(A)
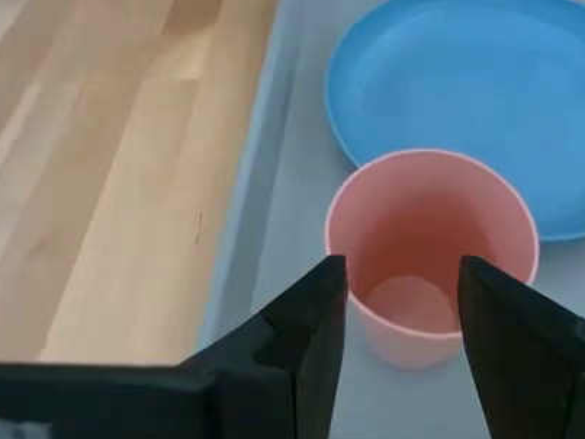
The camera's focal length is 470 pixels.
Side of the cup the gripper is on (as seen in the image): left
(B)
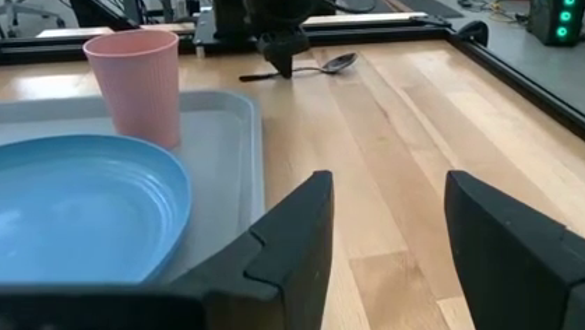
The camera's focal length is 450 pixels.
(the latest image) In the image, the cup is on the left.
